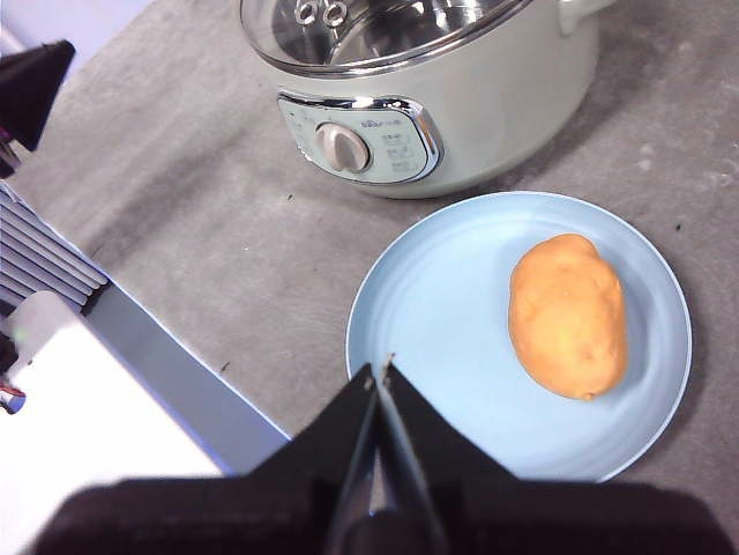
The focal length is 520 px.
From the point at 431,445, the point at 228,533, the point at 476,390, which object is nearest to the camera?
the point at 228,533

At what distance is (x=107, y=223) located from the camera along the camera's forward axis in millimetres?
531

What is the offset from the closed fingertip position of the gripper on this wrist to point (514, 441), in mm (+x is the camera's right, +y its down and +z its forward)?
(78, 69, 165)

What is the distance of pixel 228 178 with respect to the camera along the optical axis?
50.6 cm

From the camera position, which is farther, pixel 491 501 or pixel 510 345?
pixel 510 345

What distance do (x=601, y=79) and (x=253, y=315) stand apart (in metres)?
0.333

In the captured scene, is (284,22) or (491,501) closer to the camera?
(491,501)

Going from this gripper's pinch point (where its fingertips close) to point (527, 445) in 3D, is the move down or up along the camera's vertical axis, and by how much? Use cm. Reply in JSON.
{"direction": "down", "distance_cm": 7.0}

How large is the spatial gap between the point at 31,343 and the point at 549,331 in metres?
0.450

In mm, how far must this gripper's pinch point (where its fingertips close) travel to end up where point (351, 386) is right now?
21

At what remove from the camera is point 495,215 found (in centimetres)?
36.6

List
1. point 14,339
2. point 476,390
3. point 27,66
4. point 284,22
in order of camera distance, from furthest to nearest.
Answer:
point 14,339, point 284,22, point 27,66, point 476,390

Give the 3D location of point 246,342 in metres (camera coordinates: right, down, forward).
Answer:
(-0.102, 0.052, 0.401)

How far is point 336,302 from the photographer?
0.392 meters

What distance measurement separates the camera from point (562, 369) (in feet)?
0.888

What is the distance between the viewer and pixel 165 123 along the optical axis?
1.935ft

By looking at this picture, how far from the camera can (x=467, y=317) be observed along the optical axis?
34.7 cm

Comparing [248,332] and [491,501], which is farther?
[248,332]

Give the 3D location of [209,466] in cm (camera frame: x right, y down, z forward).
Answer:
(-11.5, 12.9, 35.5)

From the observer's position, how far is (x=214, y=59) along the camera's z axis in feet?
2.050

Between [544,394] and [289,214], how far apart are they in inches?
10.26

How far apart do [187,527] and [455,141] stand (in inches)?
12.32

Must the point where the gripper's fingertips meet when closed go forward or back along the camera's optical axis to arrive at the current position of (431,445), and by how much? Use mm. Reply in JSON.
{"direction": "back", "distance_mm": 45}

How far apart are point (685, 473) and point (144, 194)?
51.2 centimetres

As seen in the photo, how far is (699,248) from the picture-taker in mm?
323

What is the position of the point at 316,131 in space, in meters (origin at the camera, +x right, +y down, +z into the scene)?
(-0.042, -0.097, 0.350)
